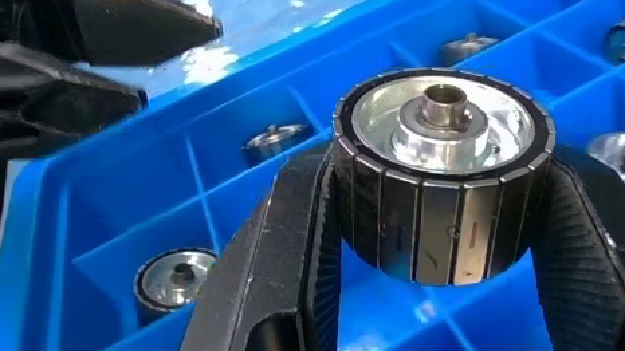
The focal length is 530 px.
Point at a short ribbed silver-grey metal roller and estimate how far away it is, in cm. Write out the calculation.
Position in the image: (441, 150)
Edges: (335, 176), (545, 176)
Apparent size = 545 - 335 = 210 px
True size ≈ 3.2 cm
Distance = focal length · true size / apparent size = 530 · 3.2 / 210 = 8.1 cm
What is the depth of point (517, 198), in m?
0.078
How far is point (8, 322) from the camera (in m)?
0.166
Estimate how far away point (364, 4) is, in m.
0.269
